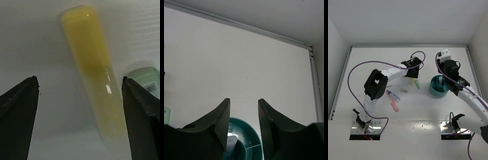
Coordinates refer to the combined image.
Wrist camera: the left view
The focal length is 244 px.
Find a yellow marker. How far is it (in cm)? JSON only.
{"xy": [91, 58], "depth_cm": 17.0}
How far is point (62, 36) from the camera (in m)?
0.173
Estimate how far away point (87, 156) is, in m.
0.206
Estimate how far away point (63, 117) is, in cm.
19.4
